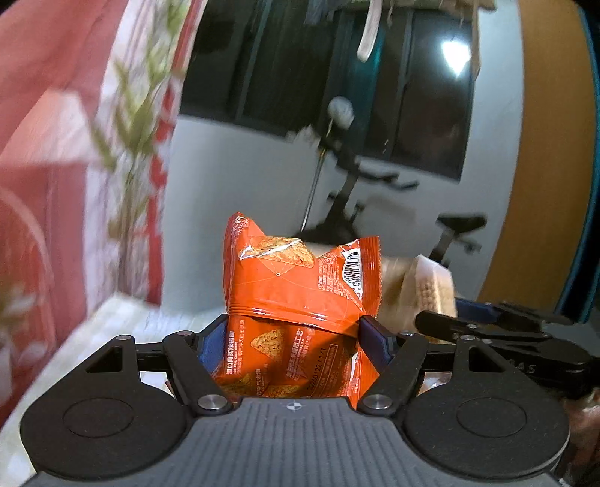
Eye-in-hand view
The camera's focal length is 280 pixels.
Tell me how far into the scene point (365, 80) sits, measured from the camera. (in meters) Maybe 1.705 meters.
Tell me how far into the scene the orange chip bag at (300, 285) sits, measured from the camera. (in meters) Maybe 0.140 meters.
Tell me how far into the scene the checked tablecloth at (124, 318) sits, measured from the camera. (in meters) Maybe 0.492 meters.
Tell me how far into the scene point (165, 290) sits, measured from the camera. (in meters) Maybe 1.199 meters.
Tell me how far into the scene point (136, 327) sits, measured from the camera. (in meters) Maybe 0.480 meters.
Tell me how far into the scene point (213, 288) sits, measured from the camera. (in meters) Maybe 1.433 meters.
